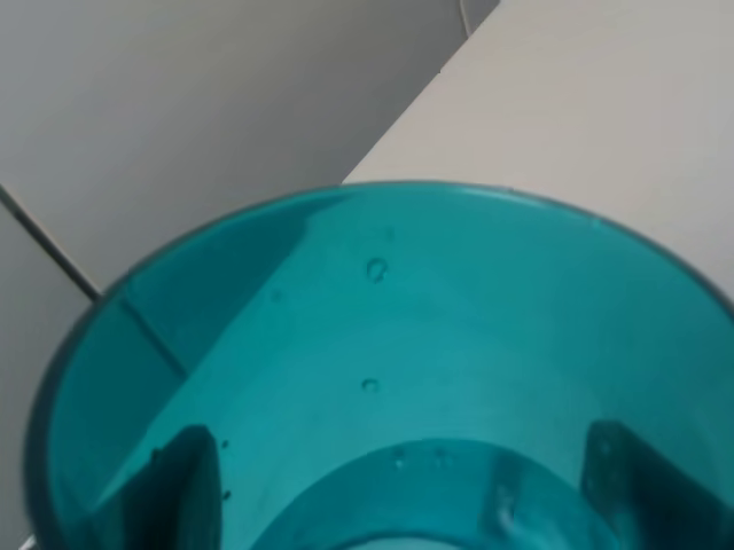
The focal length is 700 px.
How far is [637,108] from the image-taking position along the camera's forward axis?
378mm

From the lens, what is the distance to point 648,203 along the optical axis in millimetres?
330

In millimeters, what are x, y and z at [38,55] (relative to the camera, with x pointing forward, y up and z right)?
(377, 115, -175)

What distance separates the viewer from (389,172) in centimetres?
41.8

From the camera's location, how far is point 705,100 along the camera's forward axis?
36.4cm

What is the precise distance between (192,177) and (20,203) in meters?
0.110

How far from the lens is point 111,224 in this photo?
0.446 metres

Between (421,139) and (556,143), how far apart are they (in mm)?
85

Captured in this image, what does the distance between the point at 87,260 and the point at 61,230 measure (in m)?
0.028

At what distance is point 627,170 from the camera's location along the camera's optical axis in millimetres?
349

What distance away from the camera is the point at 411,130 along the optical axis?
0.439m

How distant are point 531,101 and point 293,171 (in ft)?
0.623

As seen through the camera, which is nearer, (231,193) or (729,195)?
(729,195)

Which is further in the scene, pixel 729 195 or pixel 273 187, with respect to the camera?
pixel 273 187

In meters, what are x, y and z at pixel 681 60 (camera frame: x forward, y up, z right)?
(0.392, 0.118, 0.176)

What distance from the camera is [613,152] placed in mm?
361

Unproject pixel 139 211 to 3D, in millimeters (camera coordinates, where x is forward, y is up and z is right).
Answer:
(456, 39, -147)

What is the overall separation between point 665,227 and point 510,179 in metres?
0.089

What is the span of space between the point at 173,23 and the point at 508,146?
0.692 feet

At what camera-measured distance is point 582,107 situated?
39.4 centimetres
